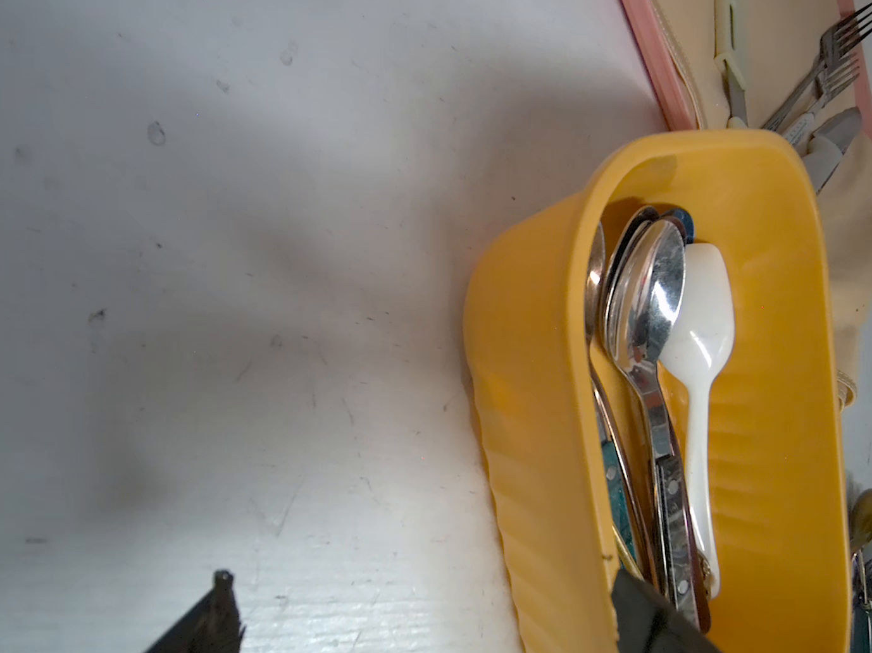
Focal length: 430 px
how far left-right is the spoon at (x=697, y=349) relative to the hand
right: 5.2 inches

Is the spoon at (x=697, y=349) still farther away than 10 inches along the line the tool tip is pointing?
no

